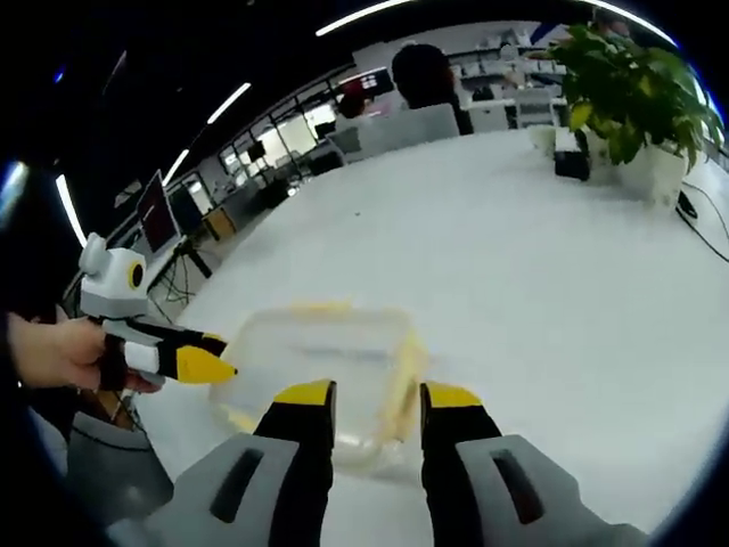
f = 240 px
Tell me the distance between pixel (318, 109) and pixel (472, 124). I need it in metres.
Roughly 3.855m.

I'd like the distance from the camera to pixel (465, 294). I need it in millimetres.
Roughly 236mm.

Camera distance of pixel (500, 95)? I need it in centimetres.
Roughly 284.0cm.

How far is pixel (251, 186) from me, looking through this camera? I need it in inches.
Roughly 183.7in.

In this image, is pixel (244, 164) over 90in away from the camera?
Yes.

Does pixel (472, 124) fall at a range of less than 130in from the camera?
Yes.

